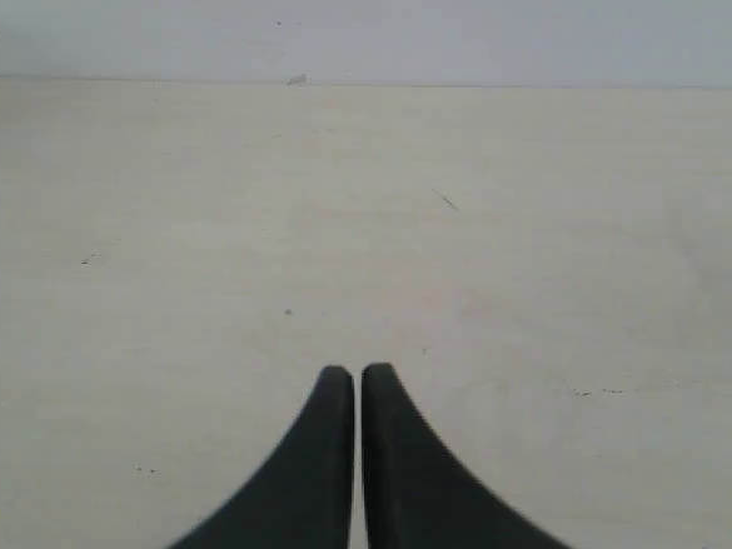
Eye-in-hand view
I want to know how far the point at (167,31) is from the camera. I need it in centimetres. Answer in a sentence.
In camera coordinates, the point at (167,31) has a depth of 66.0 centimetres.

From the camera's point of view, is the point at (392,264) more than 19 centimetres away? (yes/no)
Yes.

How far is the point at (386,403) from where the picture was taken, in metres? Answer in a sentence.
Seen from the camera, the point at (386,403) lies at a depth of 0.100 metres.

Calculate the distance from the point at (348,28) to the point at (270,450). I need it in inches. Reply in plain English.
Straight-line distance, the point at (348,28) to the point at (270,450): 17.9 inches.

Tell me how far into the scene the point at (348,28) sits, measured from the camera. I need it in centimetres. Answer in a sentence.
In this image, the depth of the point at (348,28) is roughly 61.8 centimetres.

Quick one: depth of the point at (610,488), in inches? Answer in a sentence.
The camera is separated from the point at (610,488) by 11.5 inches.

